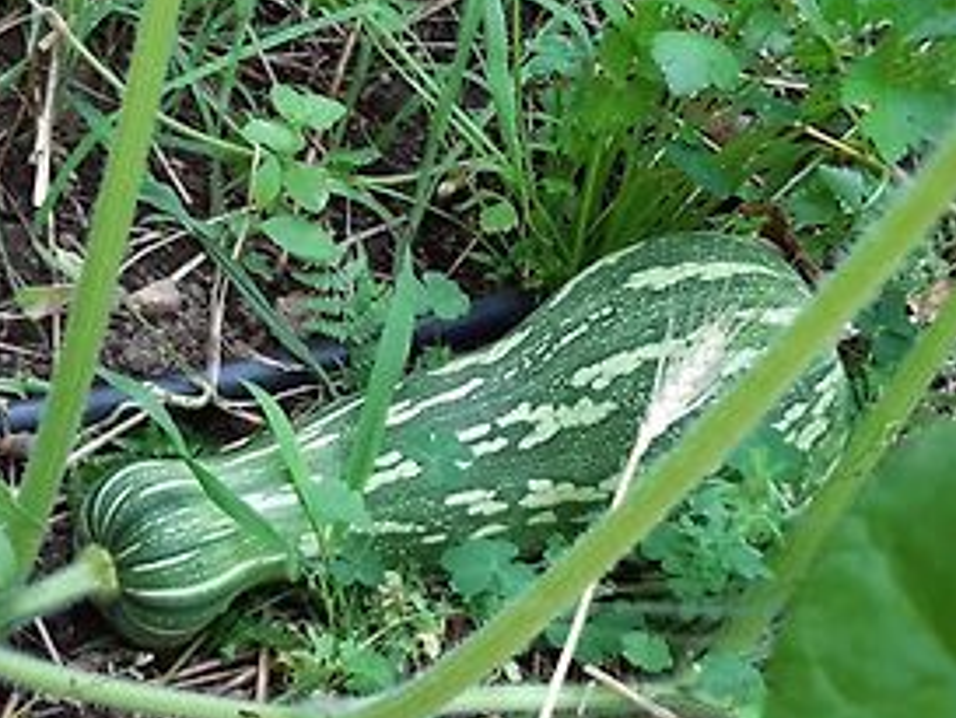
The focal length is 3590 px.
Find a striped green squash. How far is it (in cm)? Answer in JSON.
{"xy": [478, 436], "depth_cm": 137.6}
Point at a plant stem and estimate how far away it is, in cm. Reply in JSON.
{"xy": [691, 450], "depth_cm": 103.3}
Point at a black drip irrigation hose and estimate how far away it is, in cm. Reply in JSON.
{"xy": [173, 387], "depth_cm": 141.0}
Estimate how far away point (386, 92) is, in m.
1.516
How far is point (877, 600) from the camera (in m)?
0.866
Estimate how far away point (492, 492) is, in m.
1.369
